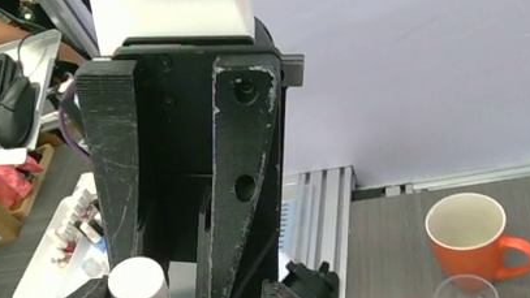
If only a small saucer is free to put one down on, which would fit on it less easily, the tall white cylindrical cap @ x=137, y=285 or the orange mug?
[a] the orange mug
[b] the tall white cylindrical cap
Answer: a
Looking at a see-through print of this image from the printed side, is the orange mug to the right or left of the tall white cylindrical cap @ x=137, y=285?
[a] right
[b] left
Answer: a
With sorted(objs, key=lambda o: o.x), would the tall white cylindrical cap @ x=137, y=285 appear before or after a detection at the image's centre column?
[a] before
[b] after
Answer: a
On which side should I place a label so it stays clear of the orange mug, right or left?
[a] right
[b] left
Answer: b
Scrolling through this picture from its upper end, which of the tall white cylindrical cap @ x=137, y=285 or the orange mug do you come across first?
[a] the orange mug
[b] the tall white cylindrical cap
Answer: a
